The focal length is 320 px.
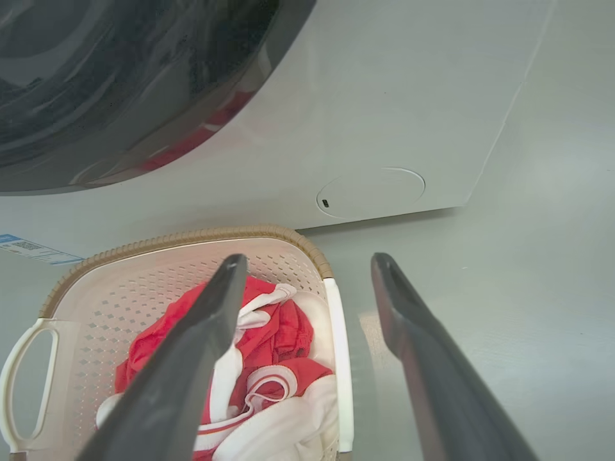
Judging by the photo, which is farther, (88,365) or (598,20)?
(598,20)

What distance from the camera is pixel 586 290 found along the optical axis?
1.050 ft

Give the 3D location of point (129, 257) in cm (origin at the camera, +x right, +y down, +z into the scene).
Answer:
(-17.6, 2.7, 31.8)

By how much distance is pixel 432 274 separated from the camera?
0.378m

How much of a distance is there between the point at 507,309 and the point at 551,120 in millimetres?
273

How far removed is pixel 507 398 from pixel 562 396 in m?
0.052

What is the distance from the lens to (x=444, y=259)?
0.382 metres

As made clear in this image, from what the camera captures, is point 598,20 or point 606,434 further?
point 598,20

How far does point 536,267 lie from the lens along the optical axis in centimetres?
34.6

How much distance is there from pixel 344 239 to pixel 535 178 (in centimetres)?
25.3

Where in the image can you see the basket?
(184, 237)

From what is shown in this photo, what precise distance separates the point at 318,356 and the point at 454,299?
17.9cm

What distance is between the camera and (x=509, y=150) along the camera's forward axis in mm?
416

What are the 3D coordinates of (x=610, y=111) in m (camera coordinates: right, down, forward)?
(0.401, -0.160, 0.401)

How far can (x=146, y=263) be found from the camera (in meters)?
0.330

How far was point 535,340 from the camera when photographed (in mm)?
315

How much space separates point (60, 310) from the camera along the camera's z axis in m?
0.291
